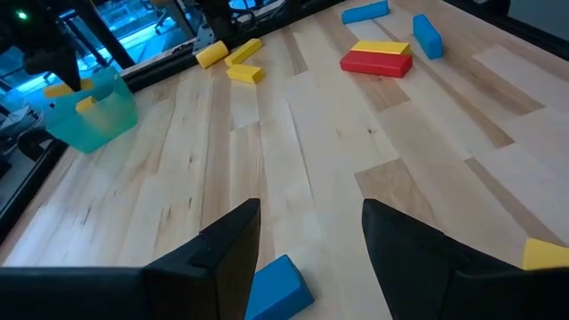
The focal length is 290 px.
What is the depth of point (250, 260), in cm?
8.7
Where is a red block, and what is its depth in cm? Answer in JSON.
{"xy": [360, 61], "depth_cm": 37.8}
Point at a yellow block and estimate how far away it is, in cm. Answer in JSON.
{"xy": [237, 57], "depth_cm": 53.8}
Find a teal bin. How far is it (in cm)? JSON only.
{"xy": [85, 129], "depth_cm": 49.0}
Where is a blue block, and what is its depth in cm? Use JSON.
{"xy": [428, 36], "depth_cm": 34.3}
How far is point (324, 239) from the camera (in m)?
0.24
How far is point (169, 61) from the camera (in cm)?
65.1
